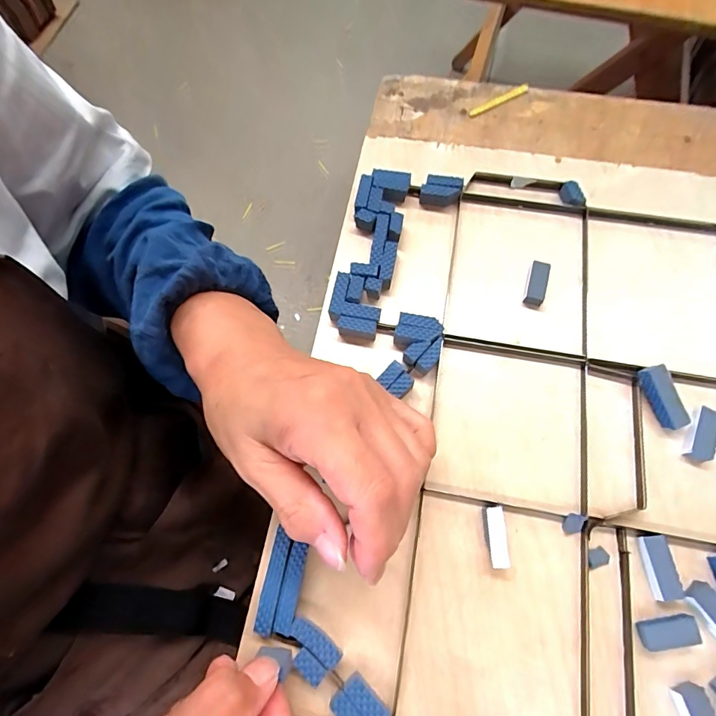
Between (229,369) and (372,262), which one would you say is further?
(372,262)

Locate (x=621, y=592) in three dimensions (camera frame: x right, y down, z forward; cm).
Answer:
(13.5, 12.0, 21.5)

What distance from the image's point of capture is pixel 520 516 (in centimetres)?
23.1

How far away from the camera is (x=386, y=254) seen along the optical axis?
0.280 meters

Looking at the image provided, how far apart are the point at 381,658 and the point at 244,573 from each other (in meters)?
0.224

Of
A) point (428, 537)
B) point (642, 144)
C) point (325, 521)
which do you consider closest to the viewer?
point (325, 521)

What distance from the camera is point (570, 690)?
0.663 feet

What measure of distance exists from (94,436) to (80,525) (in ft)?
0.173

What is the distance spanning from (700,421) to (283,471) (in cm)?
23.7

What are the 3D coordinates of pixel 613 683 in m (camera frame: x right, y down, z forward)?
(0.124, 0.158, 0.203)

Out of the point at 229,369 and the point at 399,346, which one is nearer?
the point at 229,369

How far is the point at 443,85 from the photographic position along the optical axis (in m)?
0.372

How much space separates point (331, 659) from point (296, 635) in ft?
0.065

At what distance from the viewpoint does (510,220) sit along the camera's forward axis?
0.302 m

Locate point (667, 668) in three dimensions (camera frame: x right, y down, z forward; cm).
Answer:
(15.0, 15.0, 20.2)

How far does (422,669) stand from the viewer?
0.205 meters

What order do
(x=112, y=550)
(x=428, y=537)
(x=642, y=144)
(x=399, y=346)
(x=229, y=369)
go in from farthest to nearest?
(x=642, y=144) → (x=112, y=550) → (x=399, y=346) → (x=428, y=537) → (x=229, y=369)

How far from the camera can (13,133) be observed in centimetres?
21.4

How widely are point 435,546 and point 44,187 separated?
29.8cm

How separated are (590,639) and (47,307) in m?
0.322

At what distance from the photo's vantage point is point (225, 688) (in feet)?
0.541

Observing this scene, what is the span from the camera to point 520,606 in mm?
215
